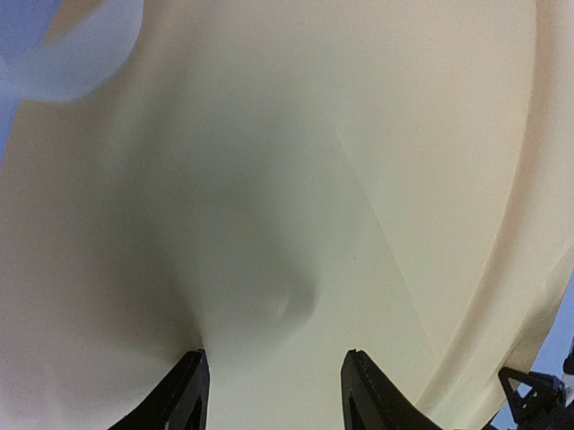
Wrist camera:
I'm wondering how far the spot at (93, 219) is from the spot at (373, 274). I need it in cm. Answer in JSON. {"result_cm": 10.8}
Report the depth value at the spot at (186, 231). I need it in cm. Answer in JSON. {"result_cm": 8.3}
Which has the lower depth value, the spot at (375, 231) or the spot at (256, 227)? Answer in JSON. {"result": "spot at (256, 227)"}
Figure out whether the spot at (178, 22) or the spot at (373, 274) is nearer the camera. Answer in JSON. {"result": "spot at (178, 22)"}
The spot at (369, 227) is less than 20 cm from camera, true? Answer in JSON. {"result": true}
